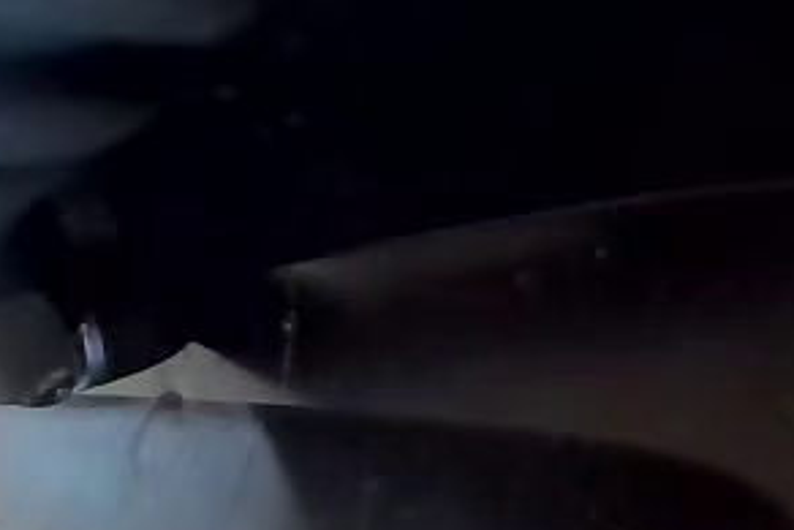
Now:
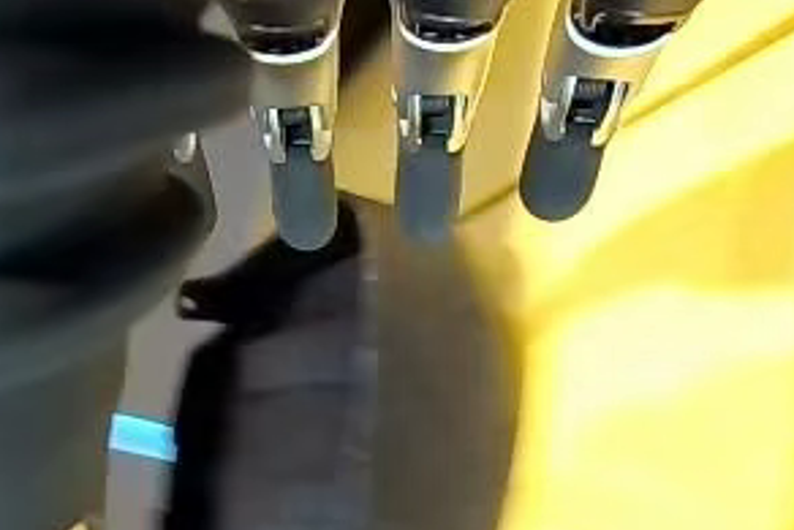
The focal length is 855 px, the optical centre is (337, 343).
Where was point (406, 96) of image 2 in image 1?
moved
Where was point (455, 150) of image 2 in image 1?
moved
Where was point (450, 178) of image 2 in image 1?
moved
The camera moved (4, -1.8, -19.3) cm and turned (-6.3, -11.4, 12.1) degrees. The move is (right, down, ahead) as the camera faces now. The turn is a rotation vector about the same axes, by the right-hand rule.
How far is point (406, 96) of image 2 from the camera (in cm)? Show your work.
Match in image 1: it moved, so can't triangulate
Estimated depth ≈ 16.7 cm
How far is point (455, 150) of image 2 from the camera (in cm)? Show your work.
Match in image 1: it moved, so can't triangulate
Estimated depth ≈ 17.9 cm
